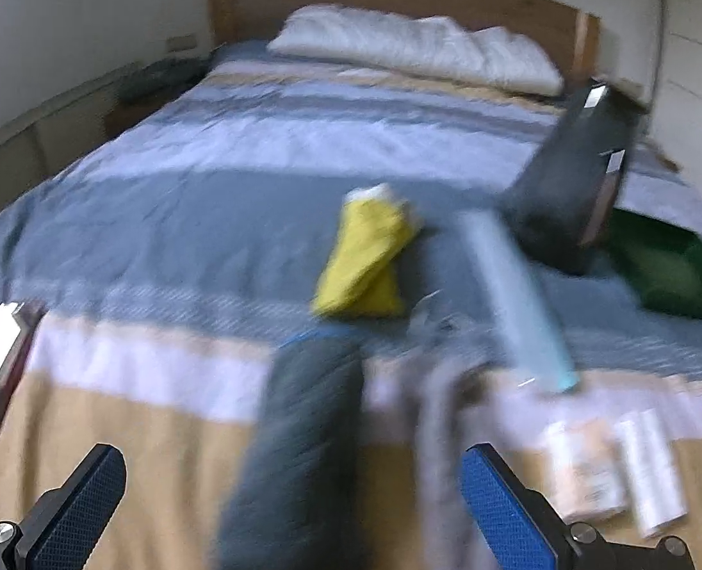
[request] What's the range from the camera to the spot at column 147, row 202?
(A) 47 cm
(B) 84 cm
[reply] A
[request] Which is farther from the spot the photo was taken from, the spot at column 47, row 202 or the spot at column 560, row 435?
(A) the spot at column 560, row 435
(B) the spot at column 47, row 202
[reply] B
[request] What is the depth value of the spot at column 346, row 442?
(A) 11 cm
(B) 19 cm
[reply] B
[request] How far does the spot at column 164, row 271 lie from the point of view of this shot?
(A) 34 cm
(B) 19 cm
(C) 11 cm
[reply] A
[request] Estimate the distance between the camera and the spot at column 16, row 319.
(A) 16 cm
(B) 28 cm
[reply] B
